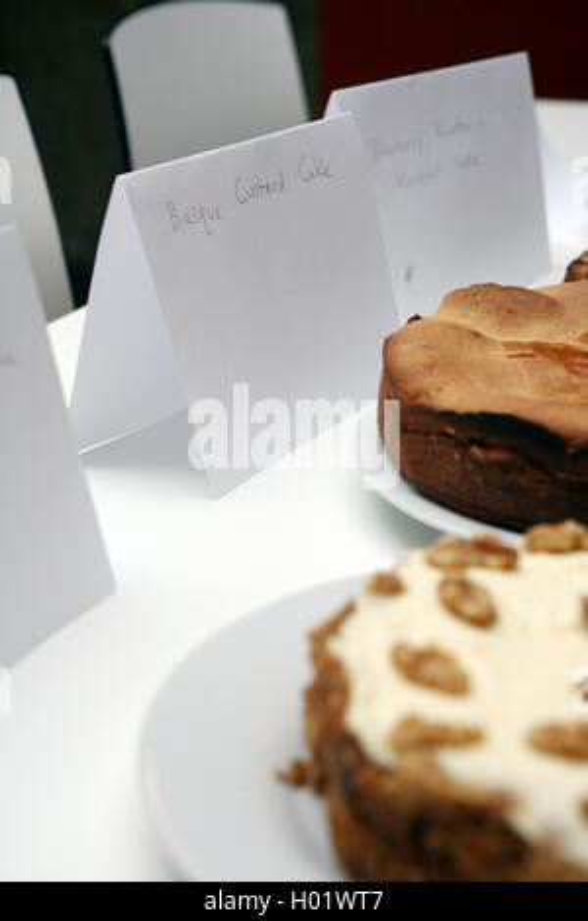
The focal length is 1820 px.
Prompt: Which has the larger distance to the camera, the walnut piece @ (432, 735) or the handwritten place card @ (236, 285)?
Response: the handwritten place card

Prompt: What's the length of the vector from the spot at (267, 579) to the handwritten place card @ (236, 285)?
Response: approx. 22.4 cm

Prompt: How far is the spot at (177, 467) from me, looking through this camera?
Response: approx. 111.5 cm

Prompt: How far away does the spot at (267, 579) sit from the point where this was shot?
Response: approx. 98.7 cm

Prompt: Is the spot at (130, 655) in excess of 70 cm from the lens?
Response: yep

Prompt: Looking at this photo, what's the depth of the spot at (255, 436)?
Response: approx. 112.3 cm

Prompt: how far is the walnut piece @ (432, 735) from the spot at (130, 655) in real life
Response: approx. 25.4 cm

